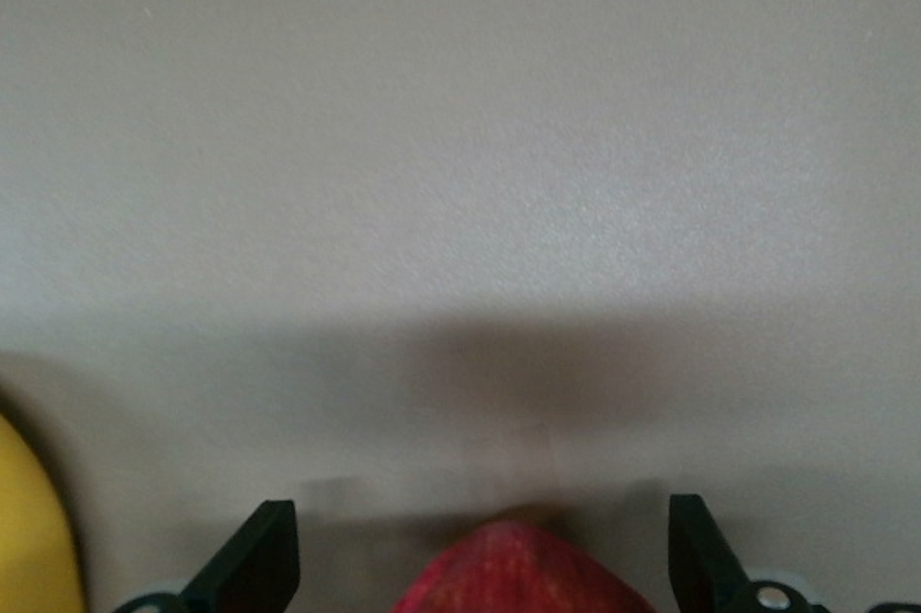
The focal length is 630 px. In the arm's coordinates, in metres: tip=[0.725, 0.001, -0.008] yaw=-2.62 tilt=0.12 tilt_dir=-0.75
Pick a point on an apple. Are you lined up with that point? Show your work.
Apple: pixel (517, 595)
Spot straight below the gripper: (487, 511)
Offset right in the picture ≈ 0.010 m
Offset up in the picture ≈ -0.005 m
Picture right, in the arm's axes = (cos(yaw), sin(yaw)) = (cos(-2.62), sin(-2.62)) = (-0.867, -0.498)
Picture up, in the arm's axes = (-sin(yaw), cos(yaw)) = (0.498, -0.867)
Move = offset right × picture right + offset up × picture up = 0.010 × (-0.867, -0.498) + (-0.005) × (0.498, -0.867) = (-0.011, -0.001) m
Goal = tip + move = (0.725, 0.001) + (-0.011, -0.001) = (0.714, 0.000) m
Distance to move = √((-0.011)² + (-0.001)²) = 0.011 m
Lined up (within 0.02 m)? 0.011 < 0.02, so yes
